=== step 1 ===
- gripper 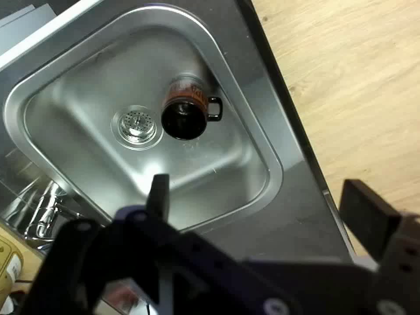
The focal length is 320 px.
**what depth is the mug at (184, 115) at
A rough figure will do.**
593 mm.

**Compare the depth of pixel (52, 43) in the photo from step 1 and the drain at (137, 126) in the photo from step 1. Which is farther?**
The drain at (137, 126) in the photo from step 1.

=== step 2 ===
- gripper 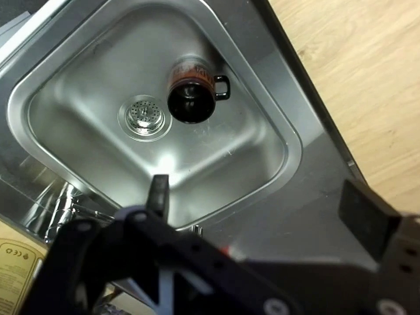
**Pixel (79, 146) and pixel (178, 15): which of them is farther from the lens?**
Pixel (79, 146).

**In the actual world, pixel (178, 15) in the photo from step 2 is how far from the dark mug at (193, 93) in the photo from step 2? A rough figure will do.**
144 mm.

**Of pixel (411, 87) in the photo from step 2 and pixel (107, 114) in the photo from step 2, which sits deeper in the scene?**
Pixel (107, 114) in the photo from step 2.

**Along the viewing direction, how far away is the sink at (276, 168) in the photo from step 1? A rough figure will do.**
628 mm.

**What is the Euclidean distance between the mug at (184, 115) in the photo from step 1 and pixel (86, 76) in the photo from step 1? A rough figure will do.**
223 mm.

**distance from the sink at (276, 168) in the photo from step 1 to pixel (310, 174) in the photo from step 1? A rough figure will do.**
72 mm.

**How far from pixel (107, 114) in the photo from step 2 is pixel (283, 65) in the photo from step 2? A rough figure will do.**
386 mm.

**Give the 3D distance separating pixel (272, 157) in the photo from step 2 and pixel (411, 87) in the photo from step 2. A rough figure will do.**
262 mm.

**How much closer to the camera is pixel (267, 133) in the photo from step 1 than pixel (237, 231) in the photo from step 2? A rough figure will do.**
162 mm.

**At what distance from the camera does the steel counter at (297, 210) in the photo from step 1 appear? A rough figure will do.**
699 mm.

